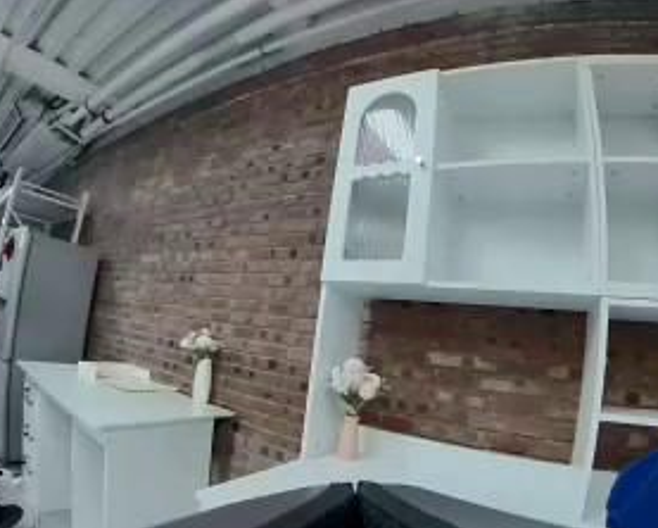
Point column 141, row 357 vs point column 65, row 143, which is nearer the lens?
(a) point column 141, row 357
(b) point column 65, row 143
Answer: a
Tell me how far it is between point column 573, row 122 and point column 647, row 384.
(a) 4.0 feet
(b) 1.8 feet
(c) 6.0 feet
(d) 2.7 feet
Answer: d
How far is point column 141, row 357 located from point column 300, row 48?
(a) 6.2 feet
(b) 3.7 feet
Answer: a
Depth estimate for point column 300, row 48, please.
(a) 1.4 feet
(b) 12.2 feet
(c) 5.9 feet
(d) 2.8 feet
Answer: c
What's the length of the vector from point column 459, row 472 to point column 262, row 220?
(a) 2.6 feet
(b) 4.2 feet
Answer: b
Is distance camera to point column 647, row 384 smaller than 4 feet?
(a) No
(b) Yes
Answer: b
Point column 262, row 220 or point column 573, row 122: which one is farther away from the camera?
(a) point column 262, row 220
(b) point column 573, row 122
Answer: a
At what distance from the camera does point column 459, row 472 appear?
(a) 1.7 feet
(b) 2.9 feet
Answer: b
